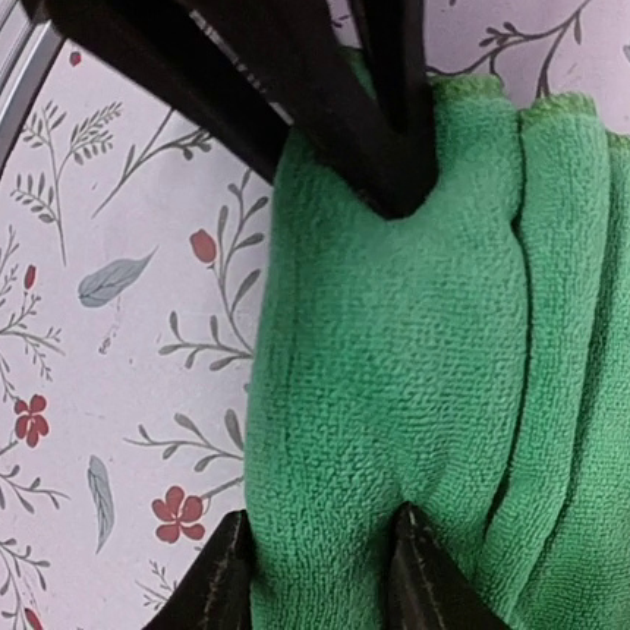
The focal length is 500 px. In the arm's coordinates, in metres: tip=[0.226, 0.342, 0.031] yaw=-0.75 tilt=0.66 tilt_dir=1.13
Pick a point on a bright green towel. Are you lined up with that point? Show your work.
Bright green towel: at (538, 359)
Where the gripper would land if lowered straight down: (320, 530)
Offset right in the picture ~ 0.044 m
Offset up in the picture ~ 0.033 m
Picture right, in the arm's axes = (cos(yaw), sin(yaw)) = (cos(-0.75), sin(-0.75)) = (0.732, -0.682)
Picture up, in the arm's axes = (-sin(yaw), cos(yaw)) = (0.682, 0.732)
Move = offset right * picture right + offset up * picture up = 0.044 * (0.732, -0.682) + 0.033 * (0.682, 0.732) = (0.055, -0.006) m
Goal = tip + move = (0.226, 0.342) + (0.055, -0.006) = (0.281, 0.336) m
Length of the move = sqrt(0.055**2 + (-0.006)**2) = 0.055 m
Lined up (within 0.02 m)? 0.055 >= 0.02, so no
